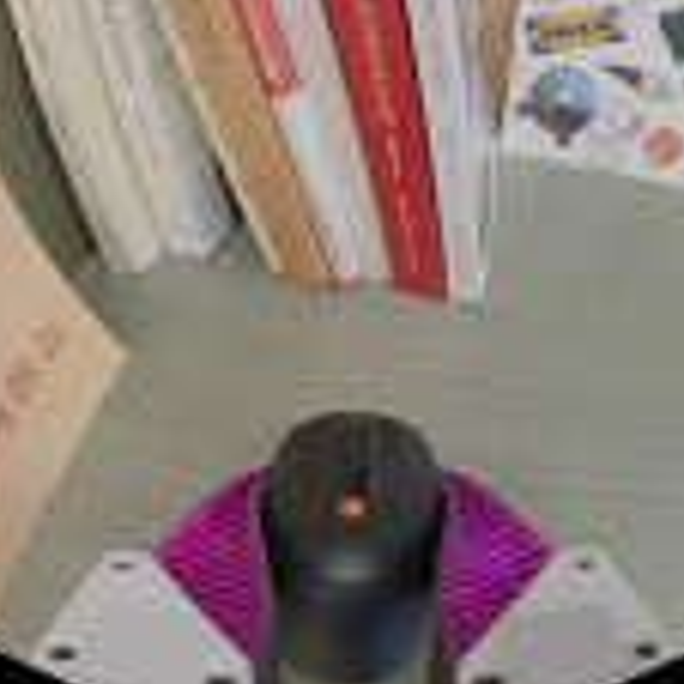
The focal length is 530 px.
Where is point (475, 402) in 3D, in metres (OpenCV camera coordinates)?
(0.061, 0.029, 0.239)

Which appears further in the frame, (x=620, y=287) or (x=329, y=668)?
(x=620, y=287)

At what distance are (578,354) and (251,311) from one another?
171 millimetres

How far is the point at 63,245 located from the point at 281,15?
7.13 inches

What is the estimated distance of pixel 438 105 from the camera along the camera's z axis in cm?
18.9

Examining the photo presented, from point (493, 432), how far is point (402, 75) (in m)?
0.156

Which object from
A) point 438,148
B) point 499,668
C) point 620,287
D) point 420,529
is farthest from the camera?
point 620,287

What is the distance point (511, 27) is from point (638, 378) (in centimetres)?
24.2

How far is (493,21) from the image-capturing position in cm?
29.9

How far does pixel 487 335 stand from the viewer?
0.860 ft

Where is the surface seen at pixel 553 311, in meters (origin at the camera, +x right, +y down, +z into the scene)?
(0.113, -0.014, 0.269)

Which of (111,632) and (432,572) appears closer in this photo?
(111,632)

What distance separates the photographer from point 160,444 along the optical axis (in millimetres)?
231

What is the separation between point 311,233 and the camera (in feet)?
0.830

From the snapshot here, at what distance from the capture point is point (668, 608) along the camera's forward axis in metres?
0.168

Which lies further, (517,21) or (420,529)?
(517,21)

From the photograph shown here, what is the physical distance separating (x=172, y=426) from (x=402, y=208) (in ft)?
0.479

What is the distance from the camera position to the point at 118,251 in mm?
283

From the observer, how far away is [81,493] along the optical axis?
0.214 metres

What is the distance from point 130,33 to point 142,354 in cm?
15.9

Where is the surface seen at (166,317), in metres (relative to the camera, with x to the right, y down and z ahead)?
(-0.095, -0.011, 0.277)

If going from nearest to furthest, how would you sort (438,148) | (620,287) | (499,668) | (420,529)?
1. (499,668)
2. (420,529)
3. (438,148)
4. (620,287)

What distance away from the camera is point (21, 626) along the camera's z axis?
0.171 meters
